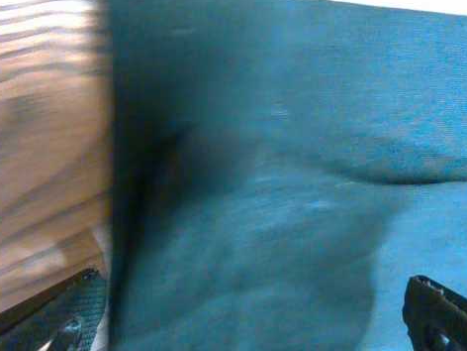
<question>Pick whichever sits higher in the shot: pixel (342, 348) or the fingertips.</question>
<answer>In the shot, the fingertips appear higher than pixel (342, 348).</answer>
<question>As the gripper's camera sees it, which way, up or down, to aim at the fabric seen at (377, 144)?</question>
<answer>Up, in the camera frame.</answer>
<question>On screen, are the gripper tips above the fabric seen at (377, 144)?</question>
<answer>No.</answer>
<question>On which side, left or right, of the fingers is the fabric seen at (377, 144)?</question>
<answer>I'm going with right.</answer>
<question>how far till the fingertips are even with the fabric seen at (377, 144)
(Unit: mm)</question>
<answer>37 mm from the fingertips.</answer>
